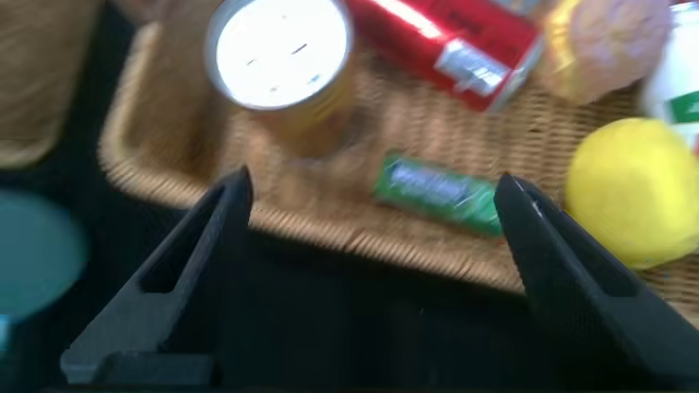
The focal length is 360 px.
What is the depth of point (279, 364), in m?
0.227
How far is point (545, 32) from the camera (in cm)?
20.9
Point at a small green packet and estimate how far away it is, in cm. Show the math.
Location: (438, 191)
Edges: (435, 219), (450, 170)
Span in pixels = √((450 - 435)² + (219 - 170)²) = 51 px
True span ≈ 3.1 cm
Depth = focal length × true span / span in pixels = 360 × 3.1 / 51 = 21.9 cm
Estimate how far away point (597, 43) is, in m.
0.194
